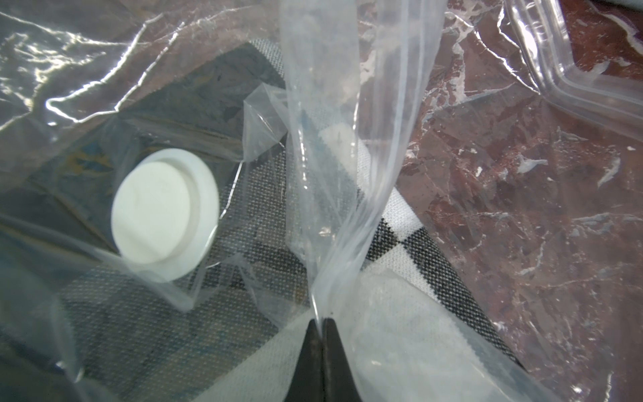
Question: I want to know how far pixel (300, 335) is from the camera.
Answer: Roughly 12.6 cm.

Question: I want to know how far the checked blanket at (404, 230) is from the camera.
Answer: Roughly 14.9 cm.

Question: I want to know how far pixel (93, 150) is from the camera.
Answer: Roughly 14.8 cm.

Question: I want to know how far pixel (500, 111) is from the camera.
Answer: Roughly 17.6 cm.

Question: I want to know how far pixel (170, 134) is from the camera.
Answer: Roughly 15.4 cm.

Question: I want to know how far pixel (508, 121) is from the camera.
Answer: Roughly 17.4 cm.

